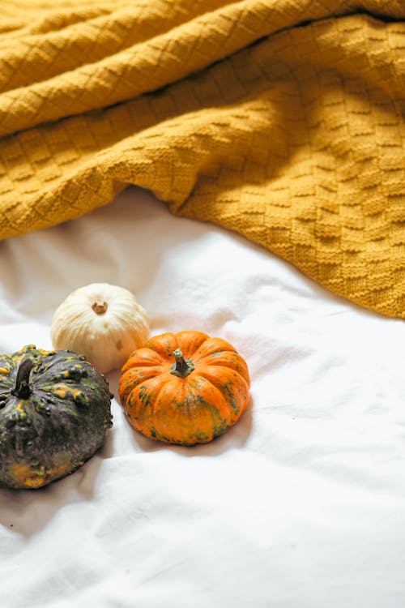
[request] I'm about to grab the orange pumpkin at <184, 387>. How wide is it, in cm? Leave out the unit.
[reply] 9.8
[request] I'm about to grab the white pumpkin at <100, 325>. How wide is it, in cm? Leave out the unit.
[reply] 8.0
[request] distance camera the white pumpkin at <100, 325>
Use cm. Leave out the unit.
[reply] 79.3
